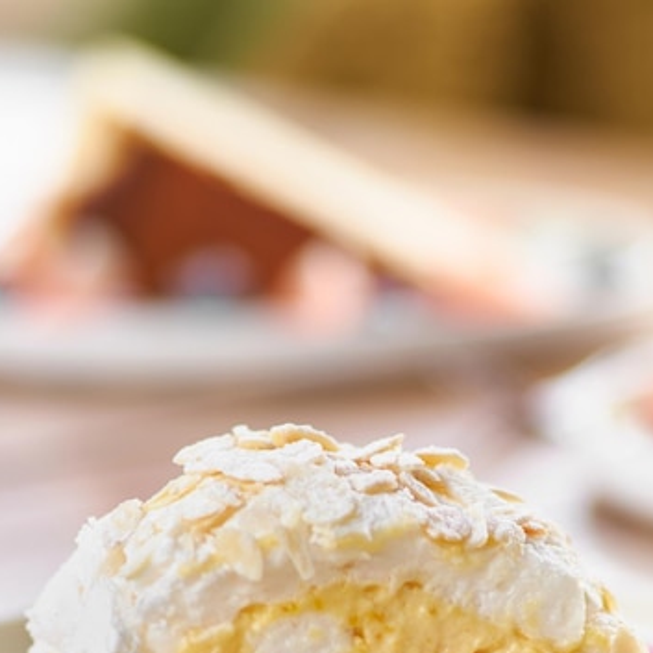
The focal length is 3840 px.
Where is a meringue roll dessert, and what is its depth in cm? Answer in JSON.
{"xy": [328, 631], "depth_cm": 53.5}
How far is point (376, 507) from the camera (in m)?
0.535
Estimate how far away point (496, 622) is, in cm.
53.9
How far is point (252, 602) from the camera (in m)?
0.531
